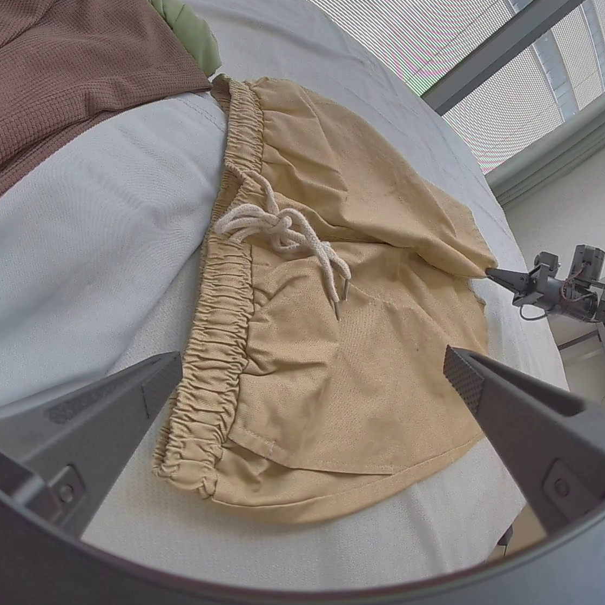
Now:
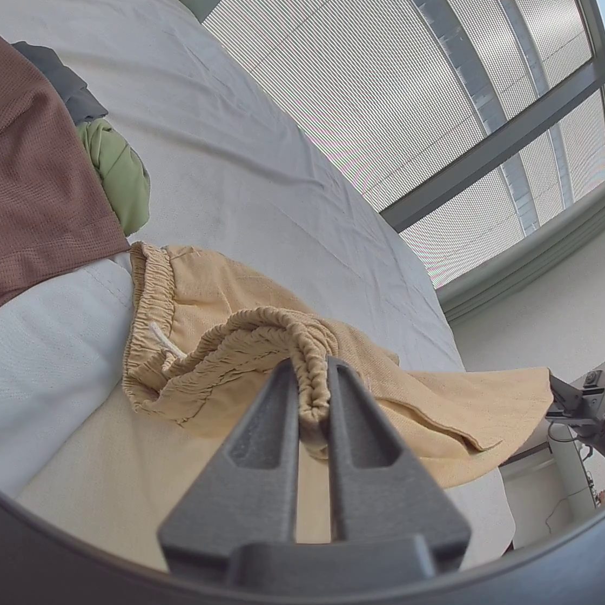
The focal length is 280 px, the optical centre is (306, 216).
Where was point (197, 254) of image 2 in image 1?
[273, 81]
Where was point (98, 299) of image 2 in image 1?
[195, 121]
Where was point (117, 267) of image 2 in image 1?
[205, 100]
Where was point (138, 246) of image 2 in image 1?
[220, 80]
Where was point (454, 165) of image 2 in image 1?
[486, 45]
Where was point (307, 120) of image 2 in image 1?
[328, 12]
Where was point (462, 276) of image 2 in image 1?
[507, 161]
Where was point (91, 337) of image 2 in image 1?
[195, 155]
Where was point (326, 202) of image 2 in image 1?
[367, 82]
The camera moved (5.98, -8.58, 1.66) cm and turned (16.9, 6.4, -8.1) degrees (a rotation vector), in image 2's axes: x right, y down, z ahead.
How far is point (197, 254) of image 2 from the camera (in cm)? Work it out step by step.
Match in image 1: (273, 81)
Lens distortion: too large to triangulate
Depth: about 25.2 cm
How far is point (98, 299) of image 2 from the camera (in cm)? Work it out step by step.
Match in image 1: (195, 121)
Lens distortion: too large to triangulate
Depth: about 17.3 cm
